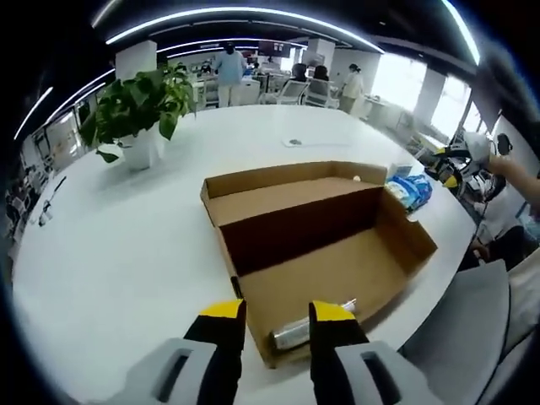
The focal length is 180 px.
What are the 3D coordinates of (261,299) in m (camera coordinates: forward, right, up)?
(0.221, -0.022, -0.108)

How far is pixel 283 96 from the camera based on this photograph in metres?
2.03

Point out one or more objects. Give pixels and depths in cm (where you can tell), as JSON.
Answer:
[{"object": "shoe box", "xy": [337, 261], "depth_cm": 27.1}, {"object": "green plant", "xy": [139, 106]}, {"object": "shiny silver tube", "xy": [305, 324], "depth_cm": 17.9}]

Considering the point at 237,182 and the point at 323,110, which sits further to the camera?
the point at 323,110

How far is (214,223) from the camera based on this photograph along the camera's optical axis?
0.19 meters

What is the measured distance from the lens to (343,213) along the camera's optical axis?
10.92 inches

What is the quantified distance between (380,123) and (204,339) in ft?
16.42

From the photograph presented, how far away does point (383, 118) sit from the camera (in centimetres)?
339.1

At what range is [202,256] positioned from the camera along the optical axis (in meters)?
0.26

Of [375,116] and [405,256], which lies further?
[375,116]

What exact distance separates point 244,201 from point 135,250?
224 mm

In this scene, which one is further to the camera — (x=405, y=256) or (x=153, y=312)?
(x=405, y=256)

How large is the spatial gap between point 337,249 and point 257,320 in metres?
0.17

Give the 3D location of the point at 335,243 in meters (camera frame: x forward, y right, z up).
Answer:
(0.295, 0.099, -0.041)

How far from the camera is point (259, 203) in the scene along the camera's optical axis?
24.5 centimetres

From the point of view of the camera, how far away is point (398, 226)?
0.27 m

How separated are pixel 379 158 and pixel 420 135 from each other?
1.89 meters

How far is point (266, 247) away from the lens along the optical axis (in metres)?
0.24
